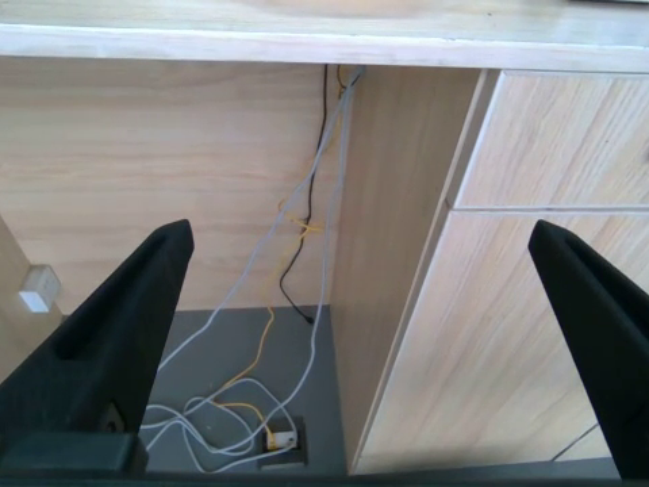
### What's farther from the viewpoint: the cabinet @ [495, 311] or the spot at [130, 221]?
The spot at [130, 221].

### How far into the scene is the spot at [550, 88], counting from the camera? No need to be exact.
33 cm.

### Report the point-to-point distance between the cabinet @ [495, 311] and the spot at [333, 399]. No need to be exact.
66 cm.

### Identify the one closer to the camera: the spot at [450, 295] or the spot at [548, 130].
The spot at [548, 130].

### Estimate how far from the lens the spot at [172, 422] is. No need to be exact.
103 cm.

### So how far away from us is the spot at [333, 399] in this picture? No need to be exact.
109 cm.

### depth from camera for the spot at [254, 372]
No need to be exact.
111 cm.

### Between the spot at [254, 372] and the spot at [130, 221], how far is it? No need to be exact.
47 cm.

